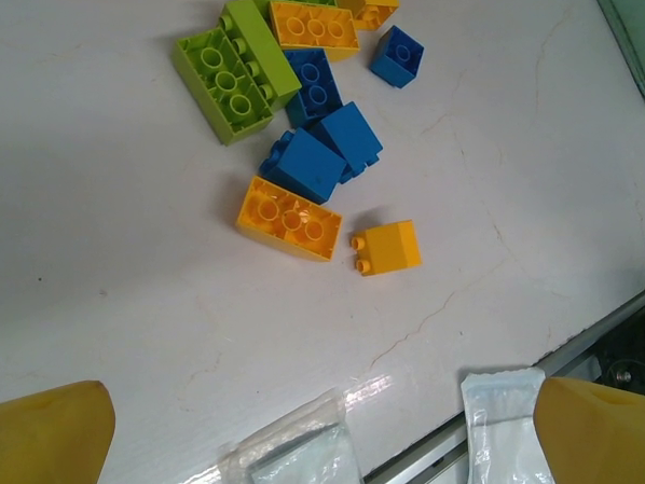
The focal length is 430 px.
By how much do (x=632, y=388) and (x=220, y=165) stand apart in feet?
1.431

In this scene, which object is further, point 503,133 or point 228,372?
point 503,133

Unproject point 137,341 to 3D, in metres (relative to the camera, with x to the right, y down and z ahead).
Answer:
(-0.100, 0.054, 0.227)

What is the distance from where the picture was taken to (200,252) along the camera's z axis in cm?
25.0

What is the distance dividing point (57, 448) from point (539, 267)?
0.402 meters

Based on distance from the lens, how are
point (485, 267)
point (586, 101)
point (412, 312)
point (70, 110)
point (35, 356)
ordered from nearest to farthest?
point (35, 356)
point (70, 110)
point (412, 312)
point (485, 267)
point (586, 101)

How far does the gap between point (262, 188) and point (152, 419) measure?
5.60 inches

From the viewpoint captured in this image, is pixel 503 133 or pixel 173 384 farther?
pixel 503 133

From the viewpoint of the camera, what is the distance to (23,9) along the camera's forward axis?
22.7 centimetres

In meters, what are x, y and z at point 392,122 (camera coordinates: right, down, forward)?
(0.055, -0.094, 0.336)

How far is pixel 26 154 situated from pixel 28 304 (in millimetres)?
78

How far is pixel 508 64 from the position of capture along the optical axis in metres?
0.418

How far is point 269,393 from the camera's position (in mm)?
256

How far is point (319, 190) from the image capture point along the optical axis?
25.9 centimetres

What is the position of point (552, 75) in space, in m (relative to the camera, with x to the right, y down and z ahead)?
(0.244, -0.176, 0.451)

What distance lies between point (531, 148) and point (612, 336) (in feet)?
0.660

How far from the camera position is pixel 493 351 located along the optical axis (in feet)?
1.141

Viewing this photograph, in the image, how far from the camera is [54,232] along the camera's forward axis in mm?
217

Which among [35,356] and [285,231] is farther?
[285,231]

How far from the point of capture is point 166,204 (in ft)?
0.806

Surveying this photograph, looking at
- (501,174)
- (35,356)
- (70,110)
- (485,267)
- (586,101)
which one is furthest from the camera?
(586,101)

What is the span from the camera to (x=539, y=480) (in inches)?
13.25

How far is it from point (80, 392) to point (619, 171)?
1.852ft
